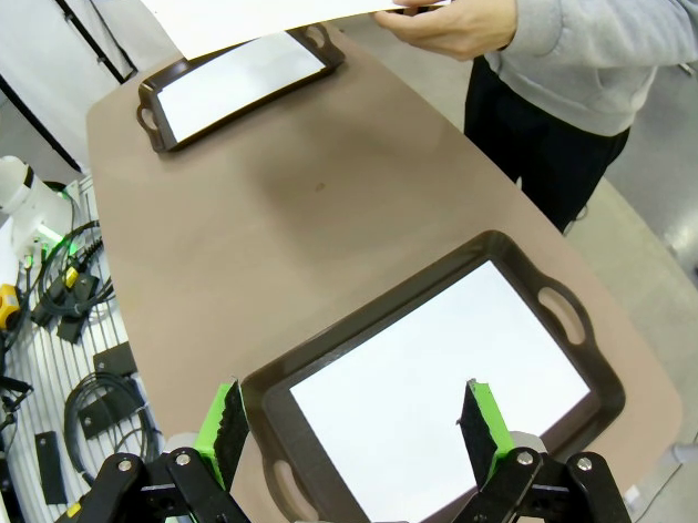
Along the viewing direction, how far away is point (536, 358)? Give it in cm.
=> 43.4 centimetres
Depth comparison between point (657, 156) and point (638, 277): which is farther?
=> Point (657, 156)
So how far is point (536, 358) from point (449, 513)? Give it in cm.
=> 20.9 centimetres
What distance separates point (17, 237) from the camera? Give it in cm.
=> 69.5 centimetres
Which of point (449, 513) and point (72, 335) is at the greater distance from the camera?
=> Point (72, 335)
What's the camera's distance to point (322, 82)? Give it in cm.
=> 69.1 centimetres
